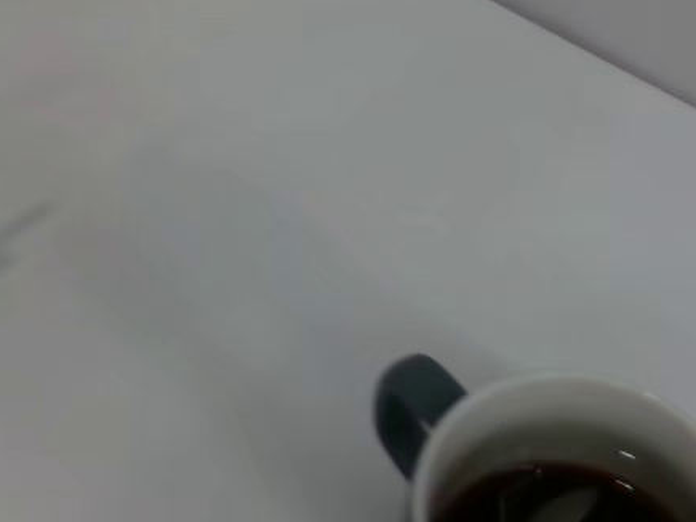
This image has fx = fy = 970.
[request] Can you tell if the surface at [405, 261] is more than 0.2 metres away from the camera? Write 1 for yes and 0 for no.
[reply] 1
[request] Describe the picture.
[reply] A mug with a pale inside and a dark handle, holding dark liquid, sits at the lower right of a plain, light grey surface.
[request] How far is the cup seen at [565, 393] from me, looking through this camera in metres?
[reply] Roughly 0.248 metres from the viewpoint.
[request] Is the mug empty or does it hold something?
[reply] It holds dark liquid
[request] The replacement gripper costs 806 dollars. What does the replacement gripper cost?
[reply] It costs 806 dollars.
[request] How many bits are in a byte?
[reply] Eight bits
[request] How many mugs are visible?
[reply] There is one mug.
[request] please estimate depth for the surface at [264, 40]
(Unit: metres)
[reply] Maybe 0.491 metres.
